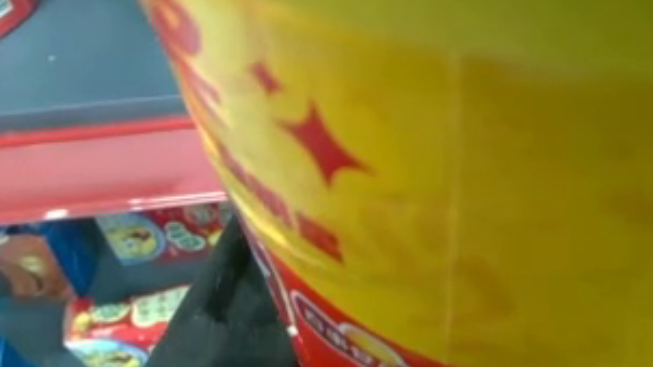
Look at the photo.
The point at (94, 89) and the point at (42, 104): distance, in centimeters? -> 2.1 centimetres.
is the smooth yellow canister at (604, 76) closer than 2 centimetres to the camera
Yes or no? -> No.
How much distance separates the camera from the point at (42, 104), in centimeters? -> 31.7 centimetres.
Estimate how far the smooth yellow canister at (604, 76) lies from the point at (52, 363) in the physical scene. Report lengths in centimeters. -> 73.2 centimetres.
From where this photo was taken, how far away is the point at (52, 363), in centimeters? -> 69.6 centimetres.
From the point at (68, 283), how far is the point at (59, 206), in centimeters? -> 39.4 centimetres.
